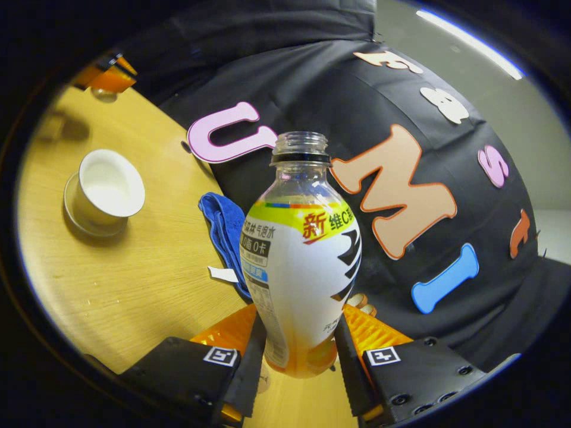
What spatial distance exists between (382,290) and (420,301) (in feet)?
0.570

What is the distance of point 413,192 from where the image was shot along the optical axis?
54.2 cm

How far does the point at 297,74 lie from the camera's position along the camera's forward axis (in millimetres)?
691

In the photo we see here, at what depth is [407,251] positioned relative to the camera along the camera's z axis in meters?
0.549

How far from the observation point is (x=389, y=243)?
0.563 m

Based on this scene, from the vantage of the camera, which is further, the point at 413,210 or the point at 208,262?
the point at 413,210

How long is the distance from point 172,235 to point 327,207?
341mm

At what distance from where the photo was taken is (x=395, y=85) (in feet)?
1.928

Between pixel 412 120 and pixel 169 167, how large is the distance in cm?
87.3

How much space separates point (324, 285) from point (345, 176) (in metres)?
0.576

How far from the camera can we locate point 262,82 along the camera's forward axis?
69.8 cm

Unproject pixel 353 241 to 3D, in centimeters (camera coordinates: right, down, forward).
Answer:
(3.1, 1.4, 8.2)

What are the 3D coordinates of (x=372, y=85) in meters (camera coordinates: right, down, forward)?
(0.369, -0.661, 0.610)

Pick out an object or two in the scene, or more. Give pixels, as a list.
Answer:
- water bottle (300, 261)

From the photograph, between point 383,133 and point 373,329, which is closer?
point 373,329

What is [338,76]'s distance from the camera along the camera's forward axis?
65.5 centimetres

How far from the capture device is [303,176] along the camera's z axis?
0.300 feet

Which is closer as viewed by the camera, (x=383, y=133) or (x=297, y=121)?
(x=383, y=133)
